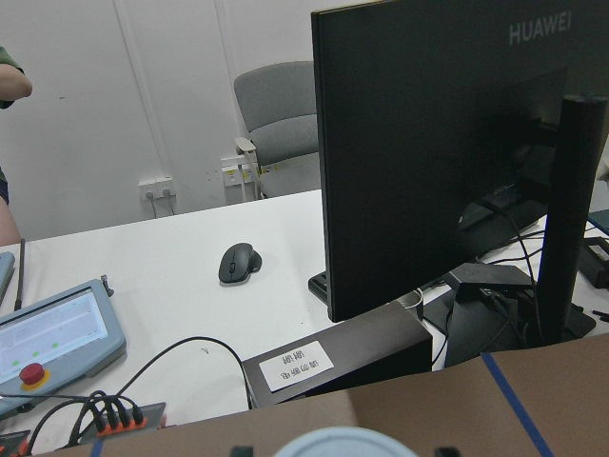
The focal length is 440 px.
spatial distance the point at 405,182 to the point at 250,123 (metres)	1.7
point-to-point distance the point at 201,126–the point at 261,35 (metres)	0.5
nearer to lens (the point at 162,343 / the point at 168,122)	point at 162,343
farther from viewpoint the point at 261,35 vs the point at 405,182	point at 261,35
